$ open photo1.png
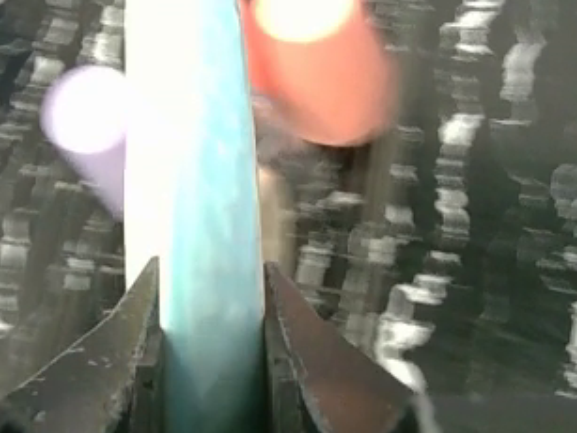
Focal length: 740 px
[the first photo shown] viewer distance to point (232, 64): 4.6 in
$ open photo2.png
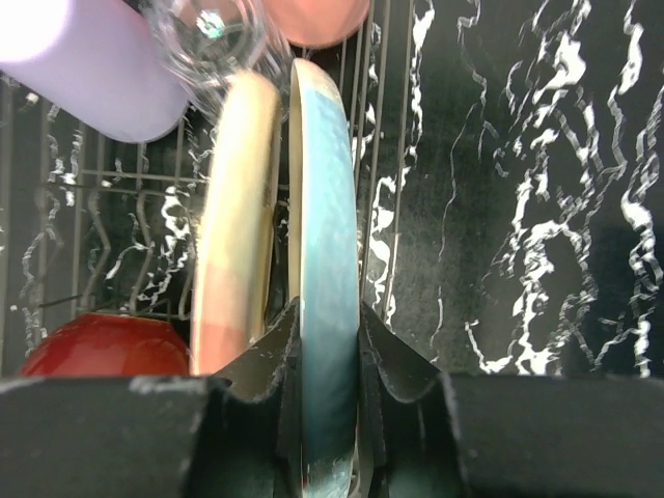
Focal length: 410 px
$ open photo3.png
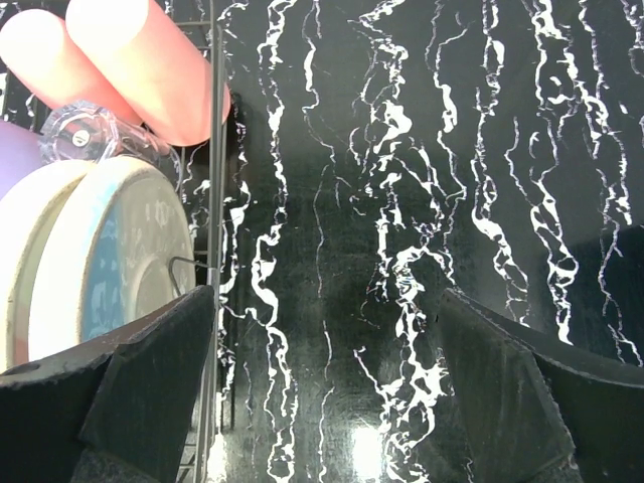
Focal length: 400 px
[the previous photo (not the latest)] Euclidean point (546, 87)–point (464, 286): 7.0 in
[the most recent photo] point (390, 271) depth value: 14.7 in
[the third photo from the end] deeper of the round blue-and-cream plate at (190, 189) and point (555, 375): point (555, 375)
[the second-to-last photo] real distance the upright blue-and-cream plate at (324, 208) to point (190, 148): 10.2 in
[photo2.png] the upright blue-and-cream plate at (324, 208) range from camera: 4.4 in
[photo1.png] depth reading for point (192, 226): 4.3 in
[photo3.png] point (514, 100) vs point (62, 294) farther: point (514, 100)
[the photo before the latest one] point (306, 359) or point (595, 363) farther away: point (595, 363)
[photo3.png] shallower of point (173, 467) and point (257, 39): point (173, 467)
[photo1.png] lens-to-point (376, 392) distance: 3.3 in
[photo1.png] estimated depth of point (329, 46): 17.6 in
